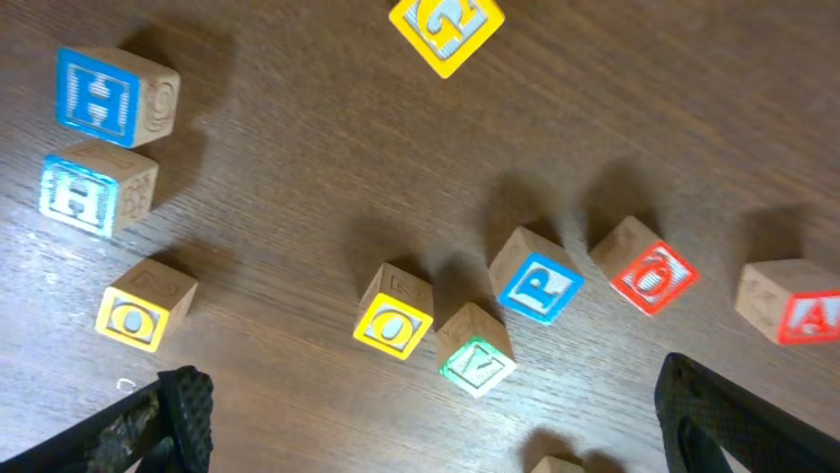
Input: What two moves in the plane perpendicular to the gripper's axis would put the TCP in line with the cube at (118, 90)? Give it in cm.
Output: Left by 11.6 centimeters, then up by 5.2 centimeters
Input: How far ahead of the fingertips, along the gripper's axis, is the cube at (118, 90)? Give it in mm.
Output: 101 millimeters
